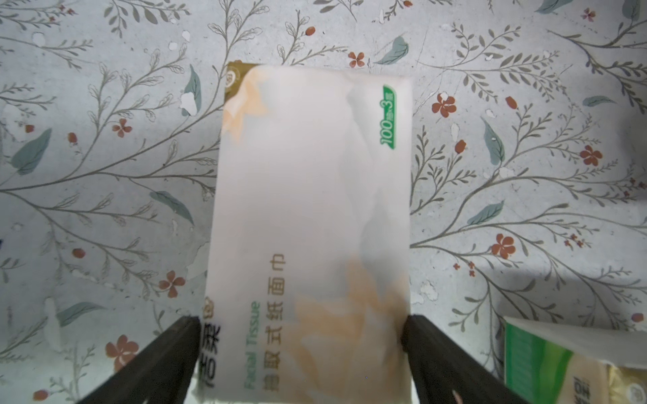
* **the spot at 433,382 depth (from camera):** 80 millimeters.
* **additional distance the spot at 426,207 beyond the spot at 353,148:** 51 millimeters.
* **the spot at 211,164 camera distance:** 148 millimeters.
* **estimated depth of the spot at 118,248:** 141 millimeters.
